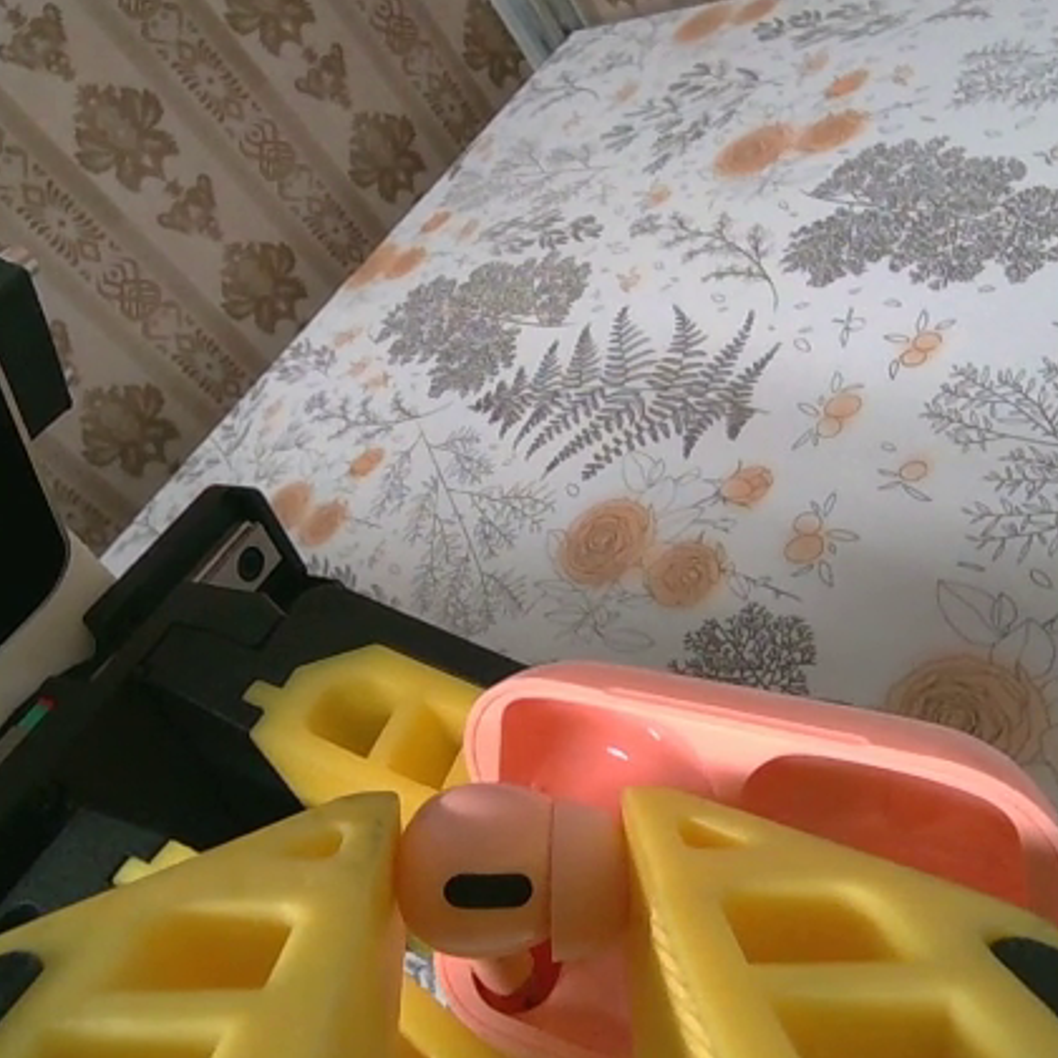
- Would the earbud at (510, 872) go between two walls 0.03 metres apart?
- Yes.
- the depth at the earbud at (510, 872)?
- 0.083 metres.
